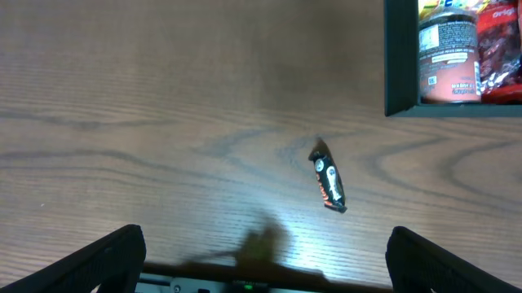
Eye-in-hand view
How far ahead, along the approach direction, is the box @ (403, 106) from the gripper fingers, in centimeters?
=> 20.9cm or so.
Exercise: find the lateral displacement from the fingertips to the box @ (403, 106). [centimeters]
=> Around 15.5cm right.
